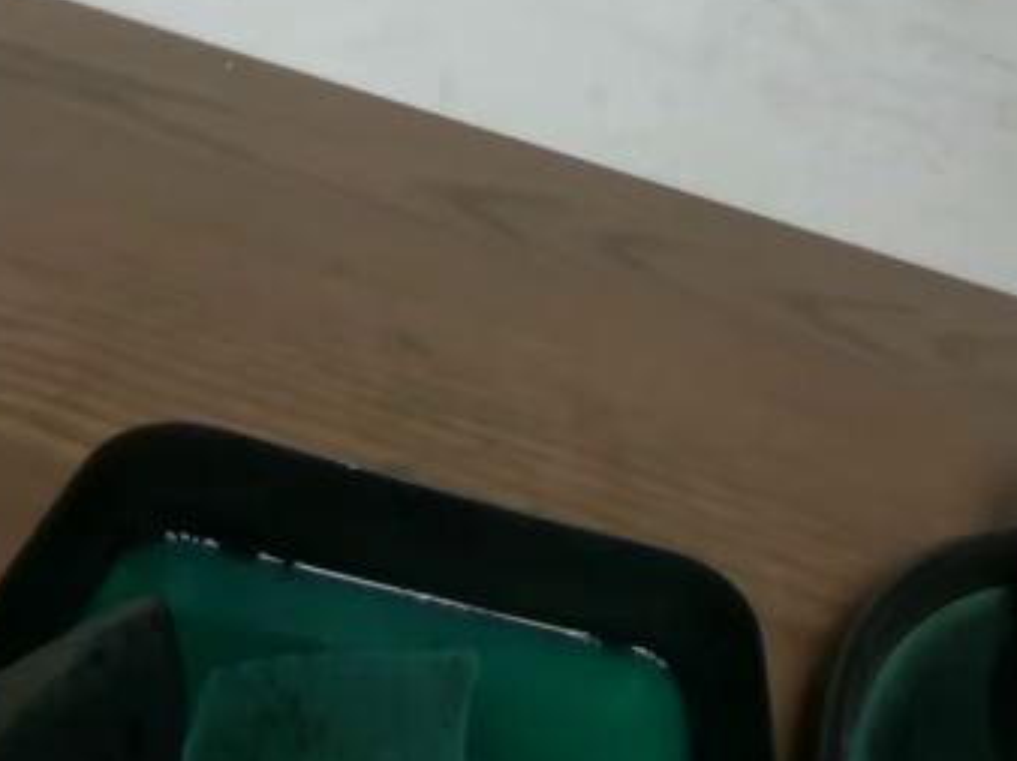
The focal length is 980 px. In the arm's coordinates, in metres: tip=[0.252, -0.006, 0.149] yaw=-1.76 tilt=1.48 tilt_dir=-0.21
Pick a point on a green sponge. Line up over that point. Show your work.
Green sponge: at (326, 732)
Going straight down, the gripper lands: below the picture
Gap right in the picture: about -0.019 m
Gap up in the picture: about 0.074 m
Picture right, in the arm's axes = (cos(yaw), sin(yaw)) = (cos(-1.76), sin(-1.76)) = (-0.188, -0.982)
Picture up, in the arm's axes = (-sin(yaw), cos(yaw)) = (0.982, -0.188)
Move = gap right * picture right + gap up * picture up = -0.019 * (-0.188, -0.982) + 0.074 * (0.982, -0.188) = (0.076, 0.005) m
Target = tip + move = (0.252, -0.006) + (0.076, 0.005) = (0.328, -0.001) m
Distance to move = sqrt(0.076^2 + 0.005^2) = 0.076 m
Lined up to begin with (within 0.02 m)? 0.076 >= 0.02, so no
